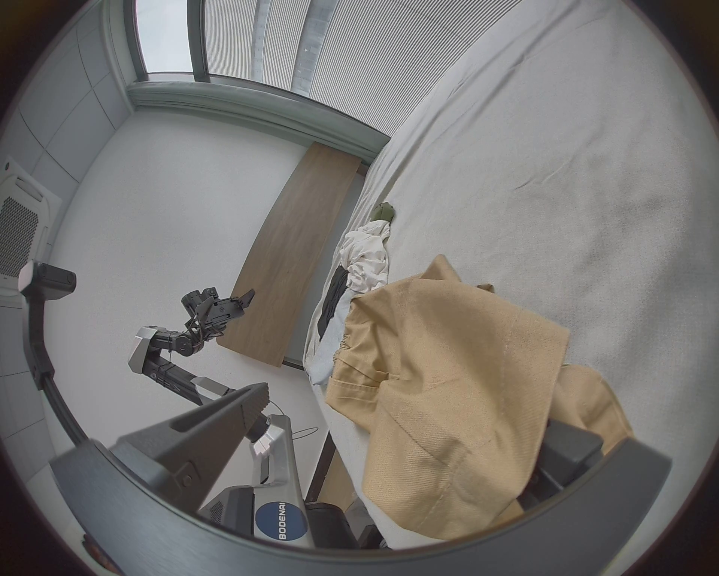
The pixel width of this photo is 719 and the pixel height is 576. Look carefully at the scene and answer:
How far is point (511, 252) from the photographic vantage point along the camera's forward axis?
16.0 cm

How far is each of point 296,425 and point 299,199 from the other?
1414 mm

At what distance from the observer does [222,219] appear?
39.92 inches

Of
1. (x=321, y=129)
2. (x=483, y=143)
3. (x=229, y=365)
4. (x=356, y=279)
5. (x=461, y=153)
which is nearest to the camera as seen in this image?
(x=483, y=143)

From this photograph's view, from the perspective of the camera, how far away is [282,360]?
982mm

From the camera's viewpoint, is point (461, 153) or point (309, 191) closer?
point (461, 153)

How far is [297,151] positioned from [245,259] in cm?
93.8

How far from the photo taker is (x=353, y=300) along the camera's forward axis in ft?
1.173

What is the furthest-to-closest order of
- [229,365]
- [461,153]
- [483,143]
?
1. [229,365]
2. [461,153]
3. [483,143]

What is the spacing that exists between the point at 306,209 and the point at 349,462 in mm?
1220

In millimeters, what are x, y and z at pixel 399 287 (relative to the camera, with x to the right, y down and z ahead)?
(56, -2, 268)

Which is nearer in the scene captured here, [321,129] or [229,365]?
[229,365]

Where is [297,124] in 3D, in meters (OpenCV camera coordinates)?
(-0.420, -1.127, 1.046)

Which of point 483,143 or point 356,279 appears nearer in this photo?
point 483,143

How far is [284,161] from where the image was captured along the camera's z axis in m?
1.207

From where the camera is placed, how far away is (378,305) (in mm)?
300

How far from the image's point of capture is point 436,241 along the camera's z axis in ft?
0.957

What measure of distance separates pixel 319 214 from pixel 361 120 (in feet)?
2.400

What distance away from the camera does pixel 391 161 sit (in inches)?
29.36

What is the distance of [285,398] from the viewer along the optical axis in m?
1.021

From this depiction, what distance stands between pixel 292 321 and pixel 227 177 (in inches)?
42.18

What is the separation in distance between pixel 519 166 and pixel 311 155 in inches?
55.72

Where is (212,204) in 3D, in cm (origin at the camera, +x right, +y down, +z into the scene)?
(-93.6, -53.7, 99.7)
